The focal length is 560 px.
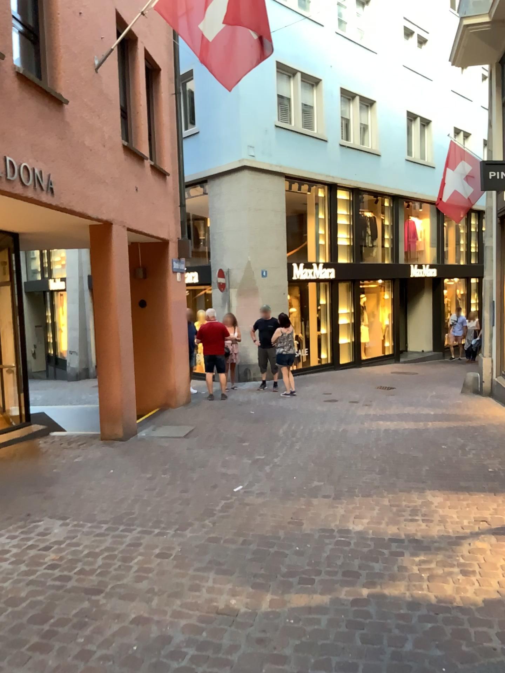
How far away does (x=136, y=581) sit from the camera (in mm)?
2883

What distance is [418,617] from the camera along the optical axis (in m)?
2.50

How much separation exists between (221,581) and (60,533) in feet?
3.95

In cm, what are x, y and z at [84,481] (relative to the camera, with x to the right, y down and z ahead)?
(-141, 128, 473)

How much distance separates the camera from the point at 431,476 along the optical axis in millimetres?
4840

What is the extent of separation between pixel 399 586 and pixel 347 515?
3.67ft

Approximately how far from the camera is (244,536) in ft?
11.7

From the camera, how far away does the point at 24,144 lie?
4.64 meters

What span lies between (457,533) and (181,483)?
225cm

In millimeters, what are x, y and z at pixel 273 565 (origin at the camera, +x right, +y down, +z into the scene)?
(123, 1307, 3111)

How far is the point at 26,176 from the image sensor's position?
4.66 meters

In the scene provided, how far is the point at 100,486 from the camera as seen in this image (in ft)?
15.1

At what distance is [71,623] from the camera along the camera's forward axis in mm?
2451

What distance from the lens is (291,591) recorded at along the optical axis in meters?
2.79

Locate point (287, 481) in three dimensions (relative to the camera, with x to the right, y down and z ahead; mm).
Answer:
(304, 1308, 4836)
